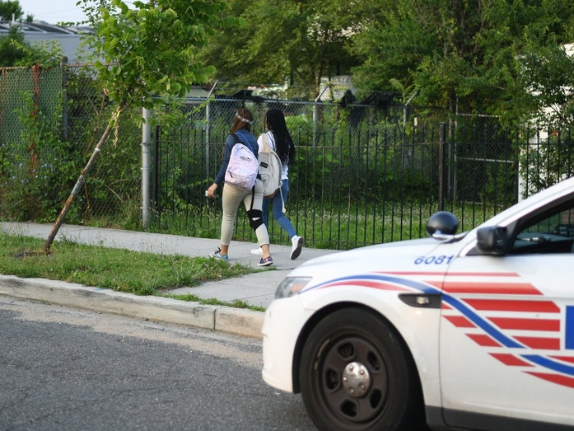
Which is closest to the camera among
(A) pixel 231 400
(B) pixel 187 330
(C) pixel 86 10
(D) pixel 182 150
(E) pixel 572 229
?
(E) pixel 572 229

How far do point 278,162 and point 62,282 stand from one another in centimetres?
280

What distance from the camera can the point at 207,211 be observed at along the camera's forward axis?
46.3ft

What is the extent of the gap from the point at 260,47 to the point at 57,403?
28.3 m

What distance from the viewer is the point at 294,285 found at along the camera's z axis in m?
5.08

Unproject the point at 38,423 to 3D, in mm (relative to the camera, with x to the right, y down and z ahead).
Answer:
(-1405, 1178, 5277)

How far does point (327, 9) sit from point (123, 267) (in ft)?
77.4

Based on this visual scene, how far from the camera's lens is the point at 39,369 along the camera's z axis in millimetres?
6534

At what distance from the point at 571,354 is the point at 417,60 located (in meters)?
20.0

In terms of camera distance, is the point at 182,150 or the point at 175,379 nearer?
the point at 175,379

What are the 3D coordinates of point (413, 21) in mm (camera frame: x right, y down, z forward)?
(3118, -4759, 22664)

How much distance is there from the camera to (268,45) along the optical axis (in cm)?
3354

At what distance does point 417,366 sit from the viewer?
4.52 meters

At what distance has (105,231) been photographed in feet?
44.9

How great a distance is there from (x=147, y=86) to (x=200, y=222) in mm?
3667

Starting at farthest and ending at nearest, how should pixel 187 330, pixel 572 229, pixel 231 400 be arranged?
pixel 187 330, pixel 231 400, pixel 572 229

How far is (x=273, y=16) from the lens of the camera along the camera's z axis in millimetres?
32719

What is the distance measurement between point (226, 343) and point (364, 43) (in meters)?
18.4

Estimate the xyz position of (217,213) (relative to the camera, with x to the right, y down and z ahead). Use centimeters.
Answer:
(-111, -4, 1472)

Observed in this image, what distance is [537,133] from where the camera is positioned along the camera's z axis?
11.0 metres

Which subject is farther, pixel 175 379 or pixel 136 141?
pixel 136 141

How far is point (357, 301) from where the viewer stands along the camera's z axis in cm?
469

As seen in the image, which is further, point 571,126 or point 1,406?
point 571,126
